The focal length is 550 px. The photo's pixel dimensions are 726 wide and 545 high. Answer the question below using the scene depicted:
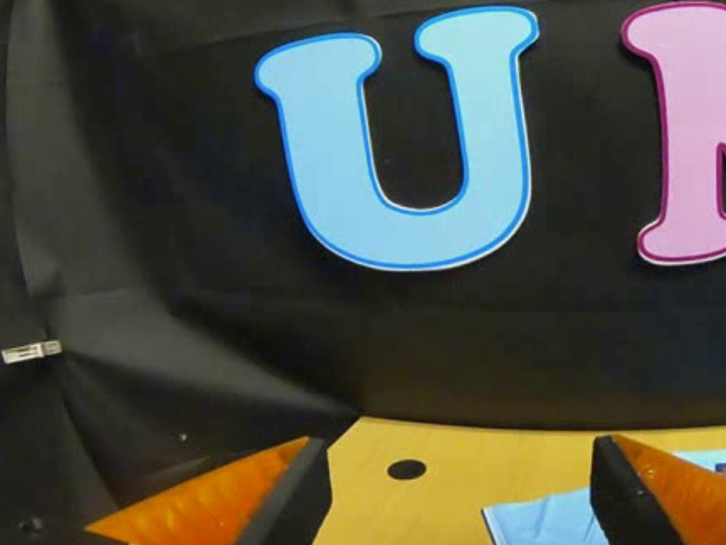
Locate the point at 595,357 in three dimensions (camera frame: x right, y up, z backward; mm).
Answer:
(282, -127, -616)

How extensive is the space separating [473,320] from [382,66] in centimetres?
35.6

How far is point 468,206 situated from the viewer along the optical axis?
22.59 inches

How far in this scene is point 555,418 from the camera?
718 millimetres

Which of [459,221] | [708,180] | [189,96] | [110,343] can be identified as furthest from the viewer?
[110,343]

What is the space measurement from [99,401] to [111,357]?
104 mm

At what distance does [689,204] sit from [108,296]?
0.829m

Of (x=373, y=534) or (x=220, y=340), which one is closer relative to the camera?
(x=373, y=534)

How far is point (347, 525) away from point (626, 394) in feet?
1.348

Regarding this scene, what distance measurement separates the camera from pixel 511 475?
66.0cm

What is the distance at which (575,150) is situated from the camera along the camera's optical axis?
1.684 feet

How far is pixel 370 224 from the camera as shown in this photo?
0.625m

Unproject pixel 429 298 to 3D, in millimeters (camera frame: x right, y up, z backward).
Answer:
(79, -36, -644)

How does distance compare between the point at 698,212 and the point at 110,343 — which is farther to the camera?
the point at 110,343

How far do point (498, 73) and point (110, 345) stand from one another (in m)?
0.725

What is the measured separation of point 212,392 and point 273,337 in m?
0.171

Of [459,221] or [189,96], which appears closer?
[459,221]

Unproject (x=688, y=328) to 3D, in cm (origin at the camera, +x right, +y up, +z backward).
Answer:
(37.4, -8.7, -54.4)

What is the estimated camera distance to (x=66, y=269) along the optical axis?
0.781m

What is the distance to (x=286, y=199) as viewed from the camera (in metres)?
0.661

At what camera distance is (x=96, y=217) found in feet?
2.591

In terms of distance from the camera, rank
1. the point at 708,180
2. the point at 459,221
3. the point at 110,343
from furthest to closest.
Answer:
the point at 110,343
the point at 459,221
the point at 708,180

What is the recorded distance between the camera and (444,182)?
0.577 metres
